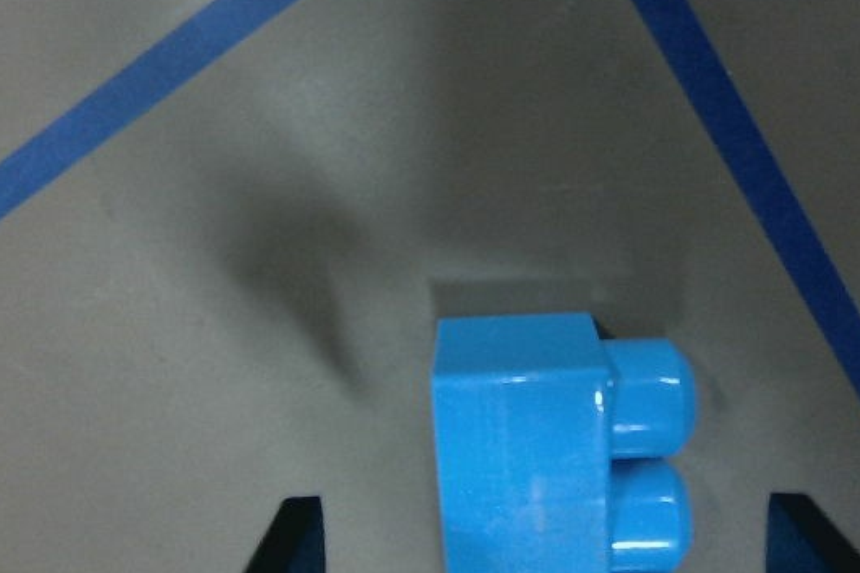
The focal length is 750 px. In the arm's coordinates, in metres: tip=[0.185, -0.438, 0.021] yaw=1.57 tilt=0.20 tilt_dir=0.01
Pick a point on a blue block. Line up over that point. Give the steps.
Blue block: pixel (563, 510)
Going straight down, the gripper lands at: (549, 507)
Offset right in the image ~ 0.002 m
Offset up in the image ~ 0.009 m
Image right, in the arm's axes = (cos(yaw), sin(yaw)) = (cos(1.57), sin(1.57)) = (0.001, 1.000)
Image up, in the arm's axes = (-sin(yaw), cos(yaw)) = (-1.000, 0.001)
Move = offset right * image right + offset up * image up = 0.002 * (0.001, 1.000) + 0.009 * (-1.000, 0.001) = (-0.009, 0.002) m
Target = tip + move = (0.185, -0.438) + (-0.009, 0.002) = (0.176, -0.436) m
Length of the move = sqrt((-0.009)**2 + 0.002**2) = 0.009 m
Already lined up (within 0.02 m)? 0.009 < 0.02, so yes
